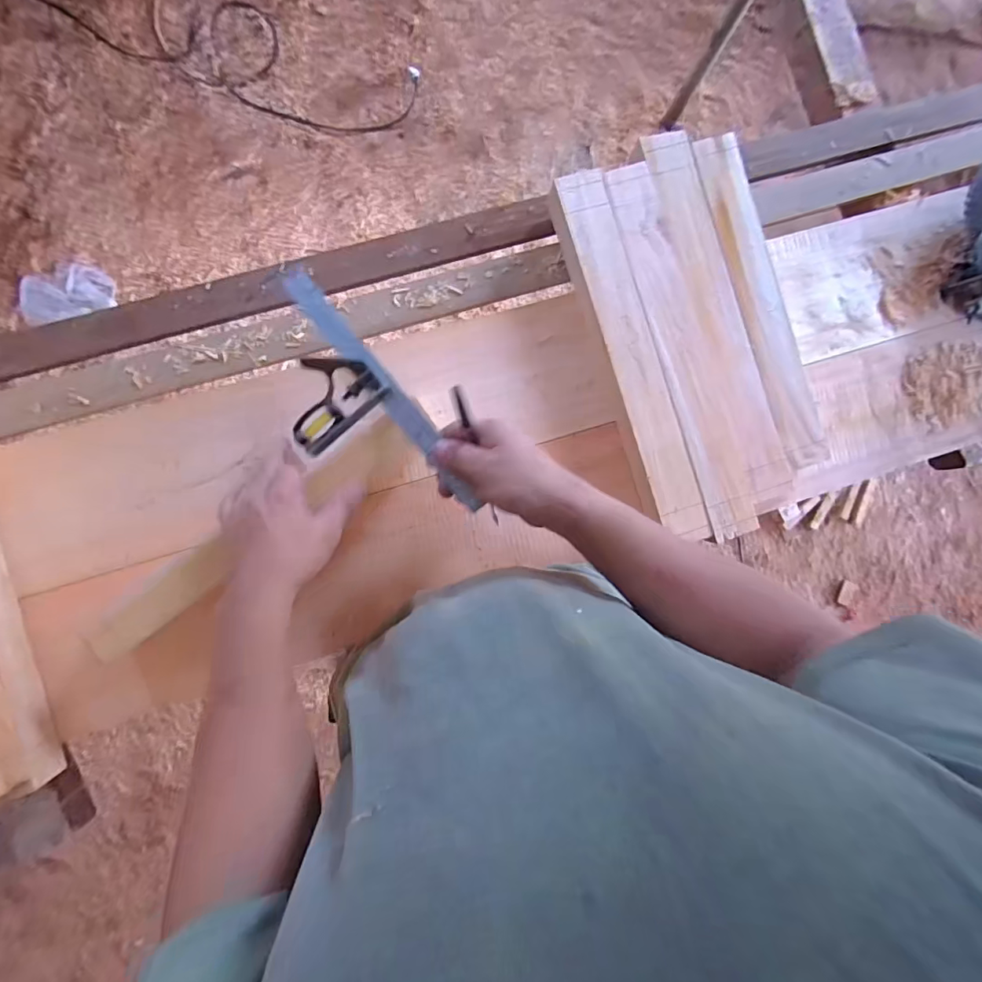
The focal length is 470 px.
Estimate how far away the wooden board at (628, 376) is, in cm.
51.1
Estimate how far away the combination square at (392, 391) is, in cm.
44.6
